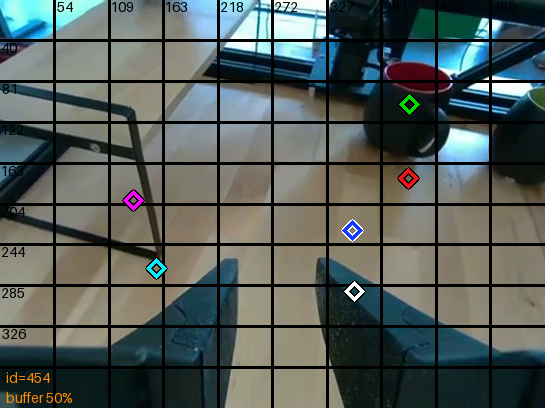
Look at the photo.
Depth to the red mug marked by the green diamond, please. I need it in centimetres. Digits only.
48.4
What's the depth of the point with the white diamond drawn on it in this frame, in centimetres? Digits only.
8.3
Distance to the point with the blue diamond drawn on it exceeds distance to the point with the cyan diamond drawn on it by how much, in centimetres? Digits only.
6.5
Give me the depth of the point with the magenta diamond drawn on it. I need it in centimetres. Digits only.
44.6
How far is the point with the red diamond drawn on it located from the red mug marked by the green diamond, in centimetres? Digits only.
10.1
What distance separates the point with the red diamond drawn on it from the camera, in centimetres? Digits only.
52.5
